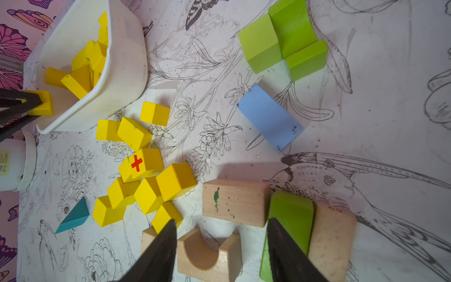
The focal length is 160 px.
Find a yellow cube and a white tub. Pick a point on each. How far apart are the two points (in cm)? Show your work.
Yellow cube: pixel (176, 179), depth ≈ 17.1 cm
White tub: pixel (121, 84), depth ≈ 21.3 cm
Gap in the image plane ≈ 13.9 cm
Depth gap = 21.3 − 17.1 = 4.2 cm
Distance = √(gap in the image plane² + depth gap²) = √(13.9² + 4.2²) = 14.5 cm
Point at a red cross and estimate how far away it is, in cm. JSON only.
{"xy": [135, 165], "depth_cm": 20.5}
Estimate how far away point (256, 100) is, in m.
0.15
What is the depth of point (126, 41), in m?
0.21
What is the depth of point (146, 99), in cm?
25.0
